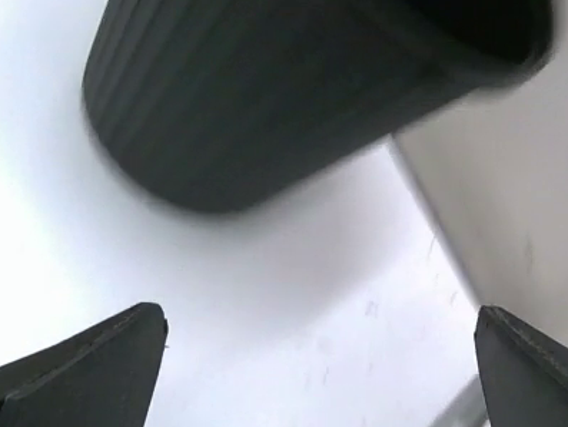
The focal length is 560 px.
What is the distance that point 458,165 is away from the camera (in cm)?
65.3

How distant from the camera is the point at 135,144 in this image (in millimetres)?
397

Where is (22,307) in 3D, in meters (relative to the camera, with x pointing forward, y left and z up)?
(0.361, 0.162, -0.059)

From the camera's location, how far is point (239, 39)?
0.906 feet

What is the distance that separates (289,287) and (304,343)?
0.160 feet

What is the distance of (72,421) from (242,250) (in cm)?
36.3

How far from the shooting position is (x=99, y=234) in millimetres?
405

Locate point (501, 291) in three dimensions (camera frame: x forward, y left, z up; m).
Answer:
(0.653, -0.263, -0.094)

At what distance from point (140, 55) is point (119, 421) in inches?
10.22

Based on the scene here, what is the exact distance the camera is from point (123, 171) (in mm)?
430

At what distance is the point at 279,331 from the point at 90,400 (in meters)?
0.356

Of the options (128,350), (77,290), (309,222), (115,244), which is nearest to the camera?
(128,350)

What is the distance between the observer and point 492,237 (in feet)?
2.135

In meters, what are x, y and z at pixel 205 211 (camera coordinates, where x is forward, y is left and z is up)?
(0.456, 0.062, 0.001)

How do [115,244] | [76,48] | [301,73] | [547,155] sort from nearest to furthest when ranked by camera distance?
[301,73]
[115,244]
[76,48]
[547,155]

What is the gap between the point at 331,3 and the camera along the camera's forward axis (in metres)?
0.235

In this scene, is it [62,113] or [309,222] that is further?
[309,222]

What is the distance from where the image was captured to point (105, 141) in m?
0.421

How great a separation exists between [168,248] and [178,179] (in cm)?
5.5

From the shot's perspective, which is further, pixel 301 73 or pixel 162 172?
pixel 162 172

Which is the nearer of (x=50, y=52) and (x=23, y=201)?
(x=23, y=201)

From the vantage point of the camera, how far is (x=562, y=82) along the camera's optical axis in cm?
53.6

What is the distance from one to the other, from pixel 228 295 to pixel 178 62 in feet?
0.638
